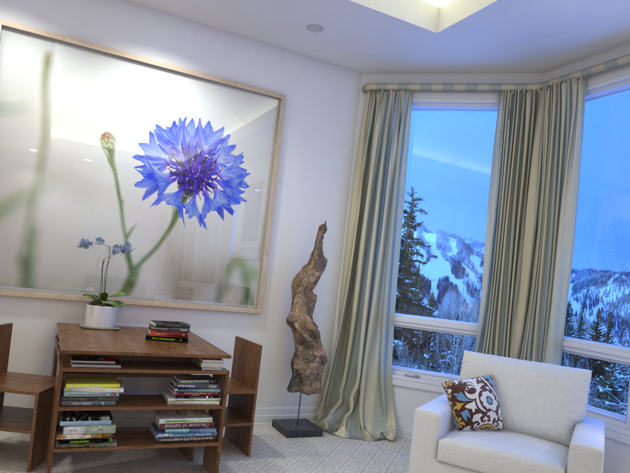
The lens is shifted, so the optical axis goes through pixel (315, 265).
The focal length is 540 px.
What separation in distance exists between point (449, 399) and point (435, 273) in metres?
1.23

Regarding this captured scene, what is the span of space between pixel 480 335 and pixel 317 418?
4.04ft

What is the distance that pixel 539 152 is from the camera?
11.3ft

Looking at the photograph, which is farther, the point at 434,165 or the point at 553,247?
the point at 434,165

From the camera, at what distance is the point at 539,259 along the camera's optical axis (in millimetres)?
3371

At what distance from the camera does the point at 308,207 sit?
12.3ft

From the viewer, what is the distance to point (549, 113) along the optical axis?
11.2 ft

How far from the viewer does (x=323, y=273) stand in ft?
12.6

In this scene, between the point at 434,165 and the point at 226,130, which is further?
the point at 434,165

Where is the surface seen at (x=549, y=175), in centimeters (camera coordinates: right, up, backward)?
(145, 56, -336)

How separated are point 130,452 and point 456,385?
1.72 m

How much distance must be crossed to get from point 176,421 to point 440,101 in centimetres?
267

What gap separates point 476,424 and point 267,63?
2551mm

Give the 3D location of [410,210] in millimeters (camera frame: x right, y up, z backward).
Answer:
(675, 386, -3842)

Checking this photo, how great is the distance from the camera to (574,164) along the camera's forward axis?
322cm

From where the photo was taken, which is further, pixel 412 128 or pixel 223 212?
pixel 412 128

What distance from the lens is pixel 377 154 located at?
3.78m

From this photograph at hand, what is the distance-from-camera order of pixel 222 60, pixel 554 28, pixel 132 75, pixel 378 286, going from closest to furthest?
pixel 554 28 → pixel 132 75 → pixel 222 60 → pixel 378 286

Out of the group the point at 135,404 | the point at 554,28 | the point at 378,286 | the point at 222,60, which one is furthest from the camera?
the point at 378,286

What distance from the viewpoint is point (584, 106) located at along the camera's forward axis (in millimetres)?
3232

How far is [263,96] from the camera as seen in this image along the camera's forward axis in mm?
3576

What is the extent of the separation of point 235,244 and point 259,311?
469 millimetres

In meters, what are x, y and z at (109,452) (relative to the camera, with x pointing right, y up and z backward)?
(-1.06, -0.96, -2.80)
